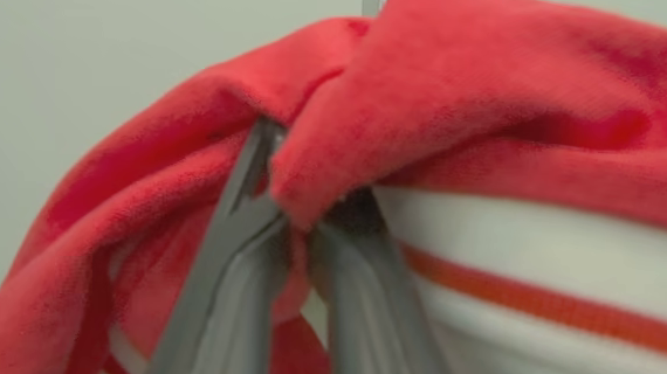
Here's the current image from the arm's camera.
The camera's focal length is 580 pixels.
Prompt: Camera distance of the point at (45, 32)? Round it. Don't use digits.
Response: Twenty-five inches

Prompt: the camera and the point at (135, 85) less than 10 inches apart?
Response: No

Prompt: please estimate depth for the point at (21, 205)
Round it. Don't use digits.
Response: Twenty-seven inches

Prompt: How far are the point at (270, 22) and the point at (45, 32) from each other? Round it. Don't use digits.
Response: Twelve inches

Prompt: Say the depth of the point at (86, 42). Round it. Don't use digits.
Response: Twenty-six inches

